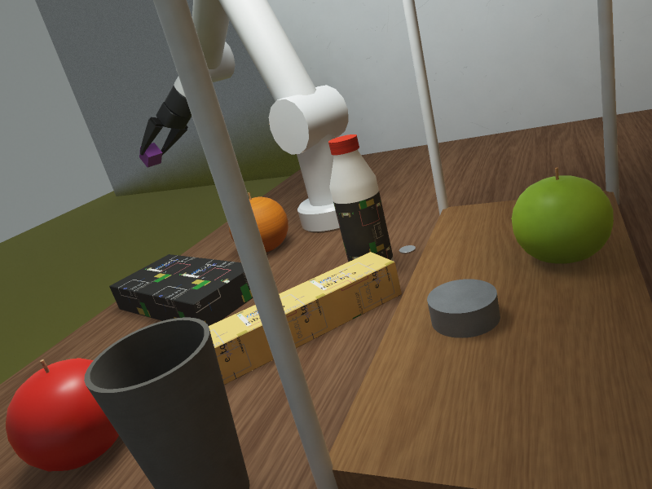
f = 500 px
Q1. If I'm looking through this camera, how far away is the box seen at (x=184, y=289)? No need to be exact.
A1. about 56 centimetres

Q2. Along the viewing direction, how far away is the cup seen at (x=170, y=406)? No need to be exact.
A2. about 26 centimetres

Q3. Pixel (x=104, y=303) is how far from the camera? No need to be exact.
A3. about 256 centimetres

Q4. The bottle seen at (x=357, y=201) is how far from the camera? No need to be exact.
A4. about 51 centimetres

Q5. Tell me whether pixel (x=394, y=39) is closer to the camera than pixel (x=7, y=354). True or false?
A5. true

Q6. What's the distance to pixel (x=333, y=425) from the camera position? No need to be exact.
A6. about 35 centimetres

Q7. How far is pixel (x=576, y=97) from me, looking through this camera? No need to be exact.
A7. about 95 centimetres

Q8. Identify the one closer to the camera: pixel (x=573, y=336) or pixel (x=169, y=451).
A8. pixel (x=169, y=451)

